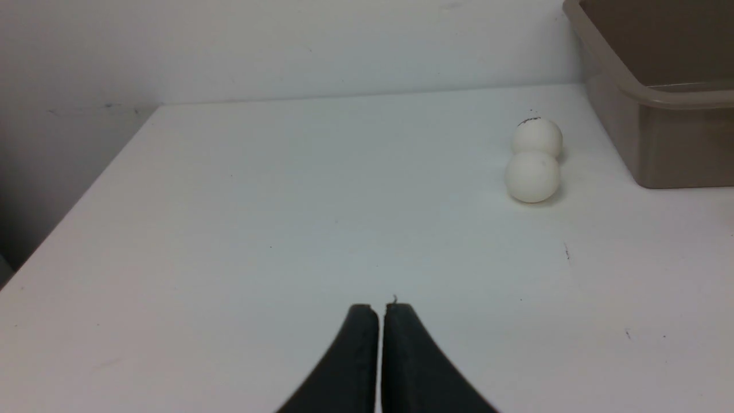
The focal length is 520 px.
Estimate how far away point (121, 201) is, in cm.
44.7
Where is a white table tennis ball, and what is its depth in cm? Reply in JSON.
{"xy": [534, 171], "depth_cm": 37.8}
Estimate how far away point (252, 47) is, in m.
0.55
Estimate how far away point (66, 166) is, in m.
0.66
